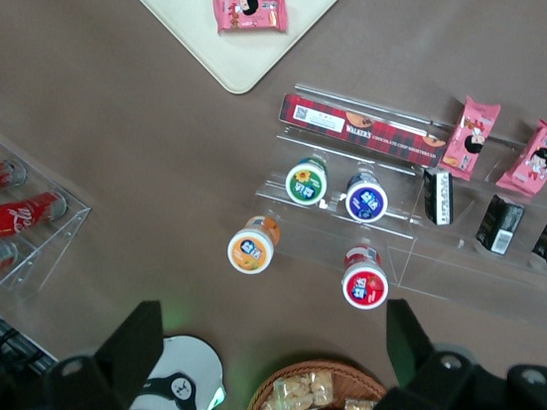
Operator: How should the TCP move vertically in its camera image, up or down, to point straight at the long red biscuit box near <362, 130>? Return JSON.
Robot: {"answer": "up"}
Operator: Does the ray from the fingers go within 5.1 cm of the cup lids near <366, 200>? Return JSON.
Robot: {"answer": false}
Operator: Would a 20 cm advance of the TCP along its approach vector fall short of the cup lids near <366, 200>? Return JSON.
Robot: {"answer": true}
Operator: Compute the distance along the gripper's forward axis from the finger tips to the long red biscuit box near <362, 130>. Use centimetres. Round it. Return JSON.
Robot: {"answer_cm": 40}
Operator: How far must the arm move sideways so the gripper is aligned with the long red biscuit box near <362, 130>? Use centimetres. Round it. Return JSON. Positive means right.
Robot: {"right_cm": 9}
